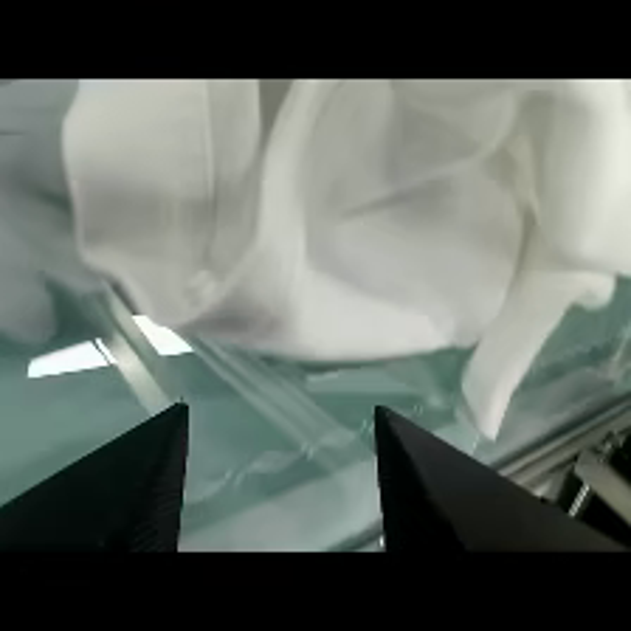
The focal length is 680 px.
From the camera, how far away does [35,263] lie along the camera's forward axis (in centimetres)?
14.9

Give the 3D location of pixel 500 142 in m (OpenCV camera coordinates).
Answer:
(0.073, -0.066, 0.241)

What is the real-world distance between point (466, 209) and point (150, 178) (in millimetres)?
131

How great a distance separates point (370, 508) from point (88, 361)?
0.620 ft

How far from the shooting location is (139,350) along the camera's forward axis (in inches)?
7.11

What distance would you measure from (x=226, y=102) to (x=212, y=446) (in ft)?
0.361

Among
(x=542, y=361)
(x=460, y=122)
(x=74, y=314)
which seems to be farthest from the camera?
(x=542, y=361)

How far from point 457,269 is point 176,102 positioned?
14.2cm

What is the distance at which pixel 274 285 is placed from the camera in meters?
0.193

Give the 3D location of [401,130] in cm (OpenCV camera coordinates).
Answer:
(3.3, -6.0, 20.8)

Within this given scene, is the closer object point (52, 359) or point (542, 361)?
point (52, 359)

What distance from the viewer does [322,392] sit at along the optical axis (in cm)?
24.7

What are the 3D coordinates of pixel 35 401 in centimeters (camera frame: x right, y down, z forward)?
(-6.4, 1.9, 16.8)

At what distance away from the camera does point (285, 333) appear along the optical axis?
0.677 feet

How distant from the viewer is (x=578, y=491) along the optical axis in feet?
1.824

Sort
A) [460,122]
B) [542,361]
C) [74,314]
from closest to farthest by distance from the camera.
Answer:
[74,314] < [460,122] < [542,361]

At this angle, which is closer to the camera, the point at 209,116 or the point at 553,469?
the point at 209,116

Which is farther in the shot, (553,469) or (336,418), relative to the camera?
(553,469)

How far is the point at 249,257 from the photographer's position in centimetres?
18.7

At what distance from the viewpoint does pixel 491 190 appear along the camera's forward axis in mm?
252

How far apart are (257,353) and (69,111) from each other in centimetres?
9.6

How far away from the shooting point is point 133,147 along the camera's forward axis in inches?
6.03

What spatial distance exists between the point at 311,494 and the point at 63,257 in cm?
16.2
